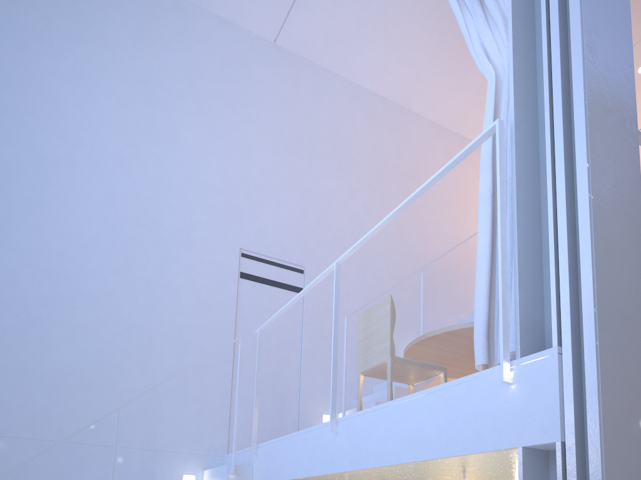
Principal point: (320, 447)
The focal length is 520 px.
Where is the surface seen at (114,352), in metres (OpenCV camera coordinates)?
(-0.92, -0.42, 2.29)

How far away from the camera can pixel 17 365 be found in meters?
2.11

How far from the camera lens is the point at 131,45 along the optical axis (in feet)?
8.17

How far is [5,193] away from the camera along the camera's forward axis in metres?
2.16

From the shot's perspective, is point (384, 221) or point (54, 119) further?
point (54, 119)

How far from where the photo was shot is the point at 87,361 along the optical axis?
2.23m

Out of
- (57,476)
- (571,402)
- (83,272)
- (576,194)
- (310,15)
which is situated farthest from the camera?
(310,15)

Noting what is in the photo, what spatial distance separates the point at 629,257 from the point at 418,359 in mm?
1098

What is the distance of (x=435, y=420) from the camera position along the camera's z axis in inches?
44.8

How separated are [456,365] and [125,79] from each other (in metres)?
2.10

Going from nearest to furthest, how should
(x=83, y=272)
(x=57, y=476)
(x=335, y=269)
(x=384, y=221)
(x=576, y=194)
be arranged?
(x=576, y=194) → (x=384, y=221) → (x=335, y=269) → (x=57, y=476) → (x=83, y=272)

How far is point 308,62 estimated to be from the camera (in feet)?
9.76

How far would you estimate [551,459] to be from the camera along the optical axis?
3.10 ft

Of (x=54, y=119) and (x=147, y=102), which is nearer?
(x=54, y=119)

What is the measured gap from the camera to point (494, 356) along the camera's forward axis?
118 cm

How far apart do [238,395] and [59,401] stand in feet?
2.49

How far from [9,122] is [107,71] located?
55 cm

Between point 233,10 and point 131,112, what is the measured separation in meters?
0.87

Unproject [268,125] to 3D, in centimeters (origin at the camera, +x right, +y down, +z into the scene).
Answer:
(-28, -175, 280)

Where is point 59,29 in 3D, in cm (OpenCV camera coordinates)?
(-118, -190, 234)

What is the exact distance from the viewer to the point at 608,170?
0.88 m

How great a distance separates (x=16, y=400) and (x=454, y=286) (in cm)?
257
